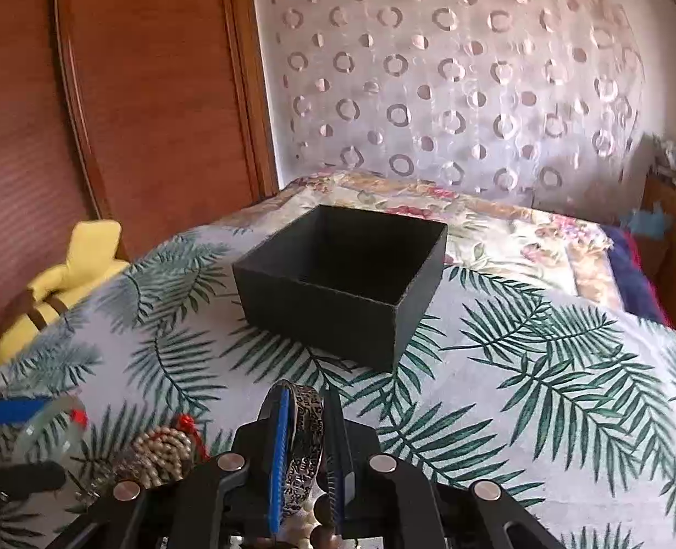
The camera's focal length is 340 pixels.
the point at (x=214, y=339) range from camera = 0.256 m
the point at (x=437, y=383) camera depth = 0.206 m
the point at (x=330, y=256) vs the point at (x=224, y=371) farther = The point at (x=330, y=256)
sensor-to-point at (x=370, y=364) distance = 0.218 m
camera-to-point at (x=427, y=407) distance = 0.190 m
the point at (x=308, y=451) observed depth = 0.102 m
